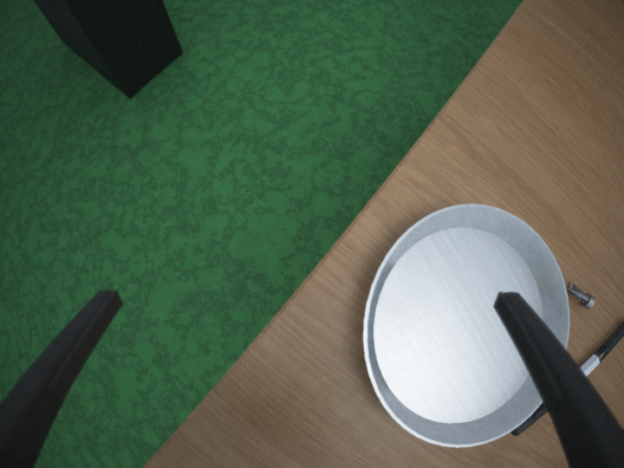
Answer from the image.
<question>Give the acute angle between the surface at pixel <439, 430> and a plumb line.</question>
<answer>about 25 degrees</answer>
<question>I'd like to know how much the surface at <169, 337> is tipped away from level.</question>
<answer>about 0 degrees</answer>
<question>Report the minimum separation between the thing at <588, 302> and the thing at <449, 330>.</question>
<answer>about 2.0 cm</answer>
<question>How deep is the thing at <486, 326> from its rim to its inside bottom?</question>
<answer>about 1.5 cm</answer>
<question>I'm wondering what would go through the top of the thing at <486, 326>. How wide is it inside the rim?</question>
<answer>about 11.6 cm</answer>
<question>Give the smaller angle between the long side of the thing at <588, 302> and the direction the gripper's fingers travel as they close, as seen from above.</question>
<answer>about 30 degrees</answer>
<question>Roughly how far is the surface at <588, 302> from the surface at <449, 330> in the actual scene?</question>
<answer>about 10.4 cm</answer>
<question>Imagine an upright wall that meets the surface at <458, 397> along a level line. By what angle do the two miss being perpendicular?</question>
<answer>about 0 degrees</answer>
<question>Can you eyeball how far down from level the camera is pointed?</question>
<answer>about 76 degrees</answer>
